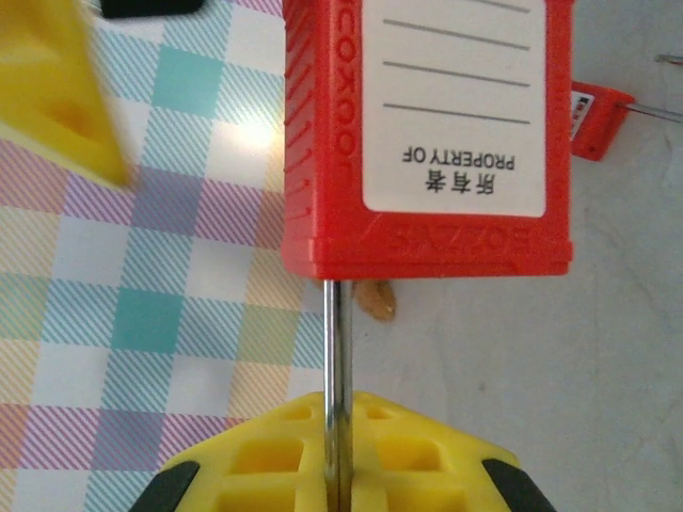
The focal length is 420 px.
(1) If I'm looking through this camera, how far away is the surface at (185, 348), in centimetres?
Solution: around 61.4 cm
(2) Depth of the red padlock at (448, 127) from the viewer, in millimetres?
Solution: around 60 mm
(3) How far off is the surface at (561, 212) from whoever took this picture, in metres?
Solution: around 0.065 m
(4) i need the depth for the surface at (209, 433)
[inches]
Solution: around 24.7 in
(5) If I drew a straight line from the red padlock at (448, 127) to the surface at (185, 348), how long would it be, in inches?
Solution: around 24.5 in
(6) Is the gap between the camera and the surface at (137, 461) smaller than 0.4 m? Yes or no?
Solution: no
